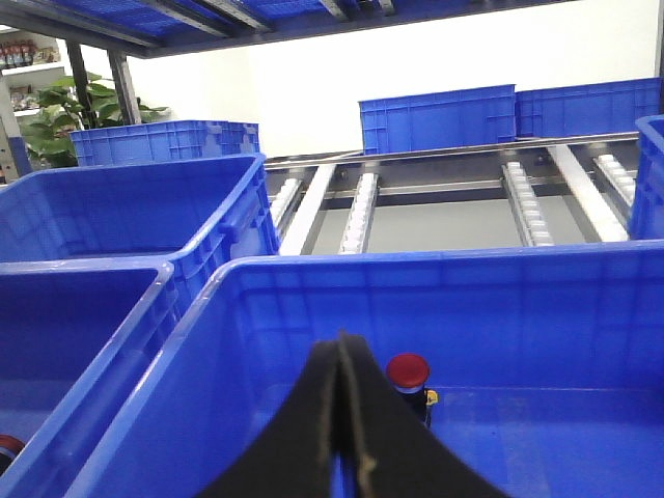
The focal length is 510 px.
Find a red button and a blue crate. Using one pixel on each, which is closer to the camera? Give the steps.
Red button: pixel (409, 370), depth ≈ 46.3 cm
Blue crate: pixel (169, 140), depth ≈ 165.8 cm
Comparison: 46.3 < 165.8
Answer: red button
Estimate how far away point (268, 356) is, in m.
0.549
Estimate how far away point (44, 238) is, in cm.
89.5
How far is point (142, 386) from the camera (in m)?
0.370
